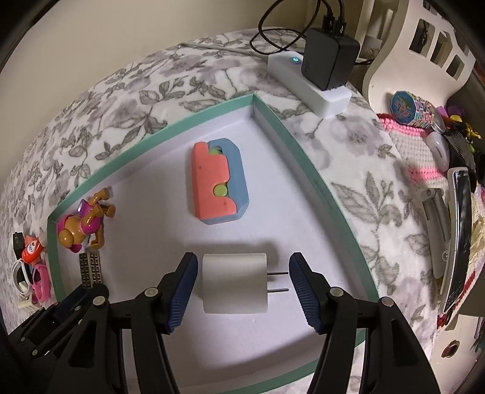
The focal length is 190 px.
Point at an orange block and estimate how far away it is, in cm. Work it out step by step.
Pixel: (209, 168)
Edge pixels: (192, 182), (229, 176)
Size in pixels = sqrt((229 - 192)^2 + (182 - 176)^2) = 37 px
Real size: about 2.9 cm
Distance from the camera = focal length * real size / size in pixels = 190 * 2.9 / 37 = 14.9 cm
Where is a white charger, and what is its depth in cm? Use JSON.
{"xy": [330, 103], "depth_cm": 15.6}
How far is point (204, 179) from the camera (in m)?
0.14
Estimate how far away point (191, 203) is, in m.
0.16
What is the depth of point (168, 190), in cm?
16.2
